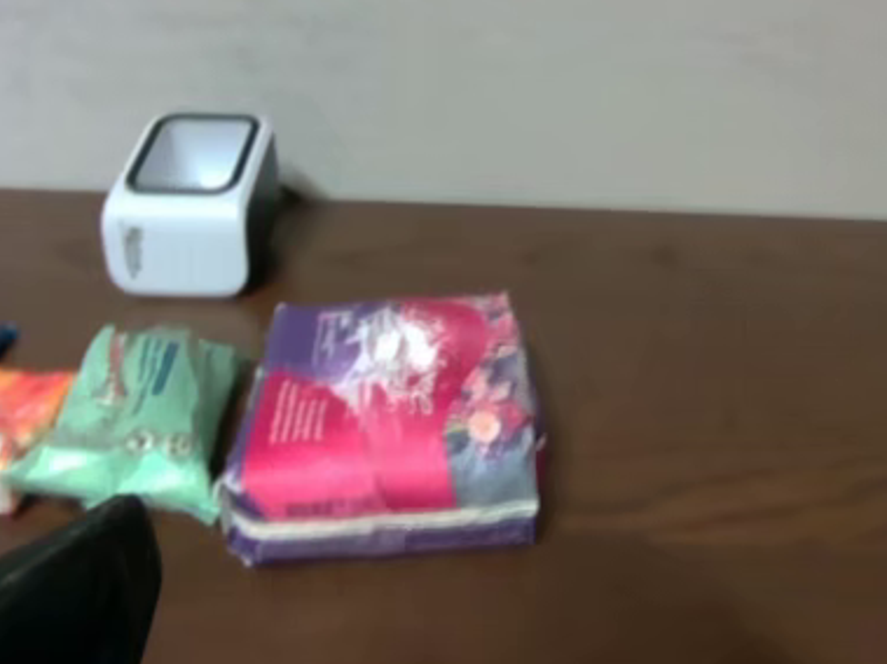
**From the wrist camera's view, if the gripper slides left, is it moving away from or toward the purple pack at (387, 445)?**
toward

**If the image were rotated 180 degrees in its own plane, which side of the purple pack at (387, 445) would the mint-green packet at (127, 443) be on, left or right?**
right

